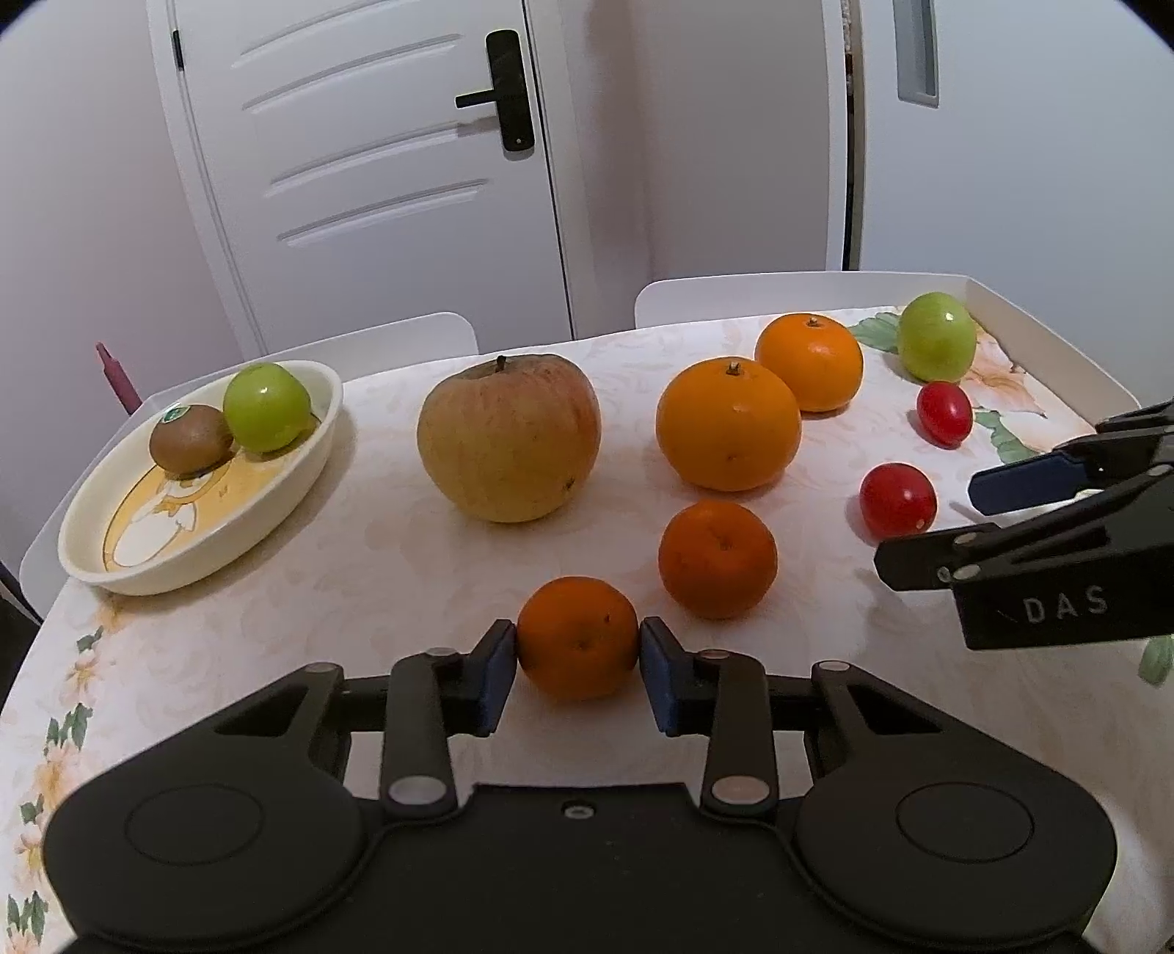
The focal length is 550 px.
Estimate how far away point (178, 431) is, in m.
0.26
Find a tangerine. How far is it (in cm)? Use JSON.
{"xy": [577, 637], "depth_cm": 13.9}
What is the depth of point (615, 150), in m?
0.96
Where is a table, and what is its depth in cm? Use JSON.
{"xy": [366, 573], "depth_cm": 21.3}
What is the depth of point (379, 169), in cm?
93.0
